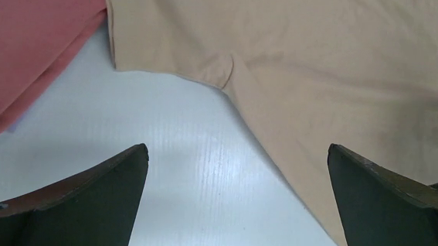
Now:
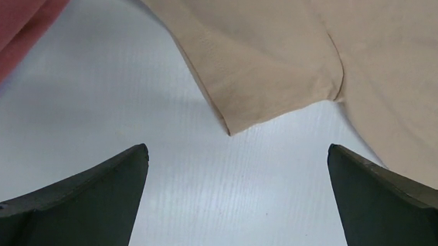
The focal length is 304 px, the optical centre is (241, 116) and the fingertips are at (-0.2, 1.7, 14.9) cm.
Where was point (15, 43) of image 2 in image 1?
[36, 84]
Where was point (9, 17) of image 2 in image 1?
[36, 63]
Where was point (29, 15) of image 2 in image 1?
[50, 61]
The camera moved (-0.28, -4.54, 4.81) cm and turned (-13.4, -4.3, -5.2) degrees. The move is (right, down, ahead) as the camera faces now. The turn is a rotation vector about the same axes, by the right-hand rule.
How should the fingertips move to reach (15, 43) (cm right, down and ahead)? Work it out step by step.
In image 1: (36, 84)
Lens distortion: small
Without the rotation = (36, 84) rotated by (13.4, 4.3, 5.2) degrees = (64, -6)
Disparity in x = 64 − 15 = 49 px
Pixels from centre = 64 − 241 = -177 px
Depth = (focal length × move right − pixels from centre × move ahead) ÷ disparity = (304 × (-0.28) − (-177) × 4.81) ÷ 49 = (-85.12 − (-851.37)) ÷ 49 = 766.25 ÷ 49 = 15.6 cm
Right of the camera = (x − centre x) × depth ÷ focal length = (15 − 241) × 15.6 ÷ 304 = -11.6 cm
Down from the camera = (y − centre y) × depth ÷ focal length = (43 − 116) × 15.6 ÷ 304 = -3.7 cm
Offset = (right, down, depth) − fingertips = (-11.6, -3.7, 15.6) − (-0.2, 1.7, 14.9) = (-11.4, -5.4, 0.7) cm
Would the fingertips close on that exact spot? no
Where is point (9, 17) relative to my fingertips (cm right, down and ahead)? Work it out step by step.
In image 1: (36, 63)
Lens distortion: small
Without the rotation = (36, 63) rotated by (13.4, 4.3, 5.2) degrees = (62, -29)
Disparity in x = 62 − 9 = 53 px
Pixels from centre = 62 − 241 = -179 px
Depth = (focal length × move right − pixels from centre × move ahead) ÷ disparity = (304 × (-0.28) − (-179) × 4.81) ÷ 53 = (-85.12 − (-860.99)) ÷ 53 = 775.87 ÷ 53 = 14.6 cm
Right of the camera ≈ -11.3 cm
Down from the camera ≈ -4.8 cm
Offset = (right, down, depth) − fingertips = (-11.3, -4.8, 14.6) − (-0.2, 1.7, 14.9) = (-11.1, -6.5, -0.3) cm
Would the fingertips close on that exact spot? no
